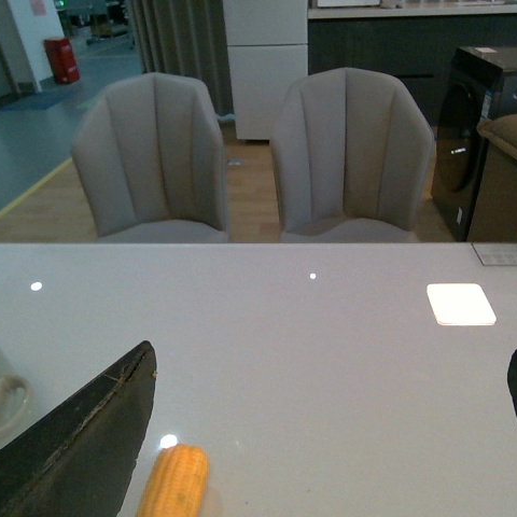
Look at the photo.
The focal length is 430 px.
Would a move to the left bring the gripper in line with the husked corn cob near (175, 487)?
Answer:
Yes
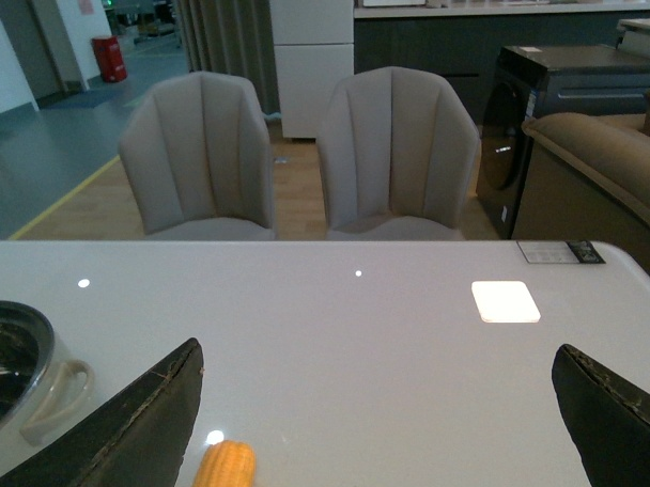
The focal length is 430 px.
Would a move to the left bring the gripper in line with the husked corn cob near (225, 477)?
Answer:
Yes
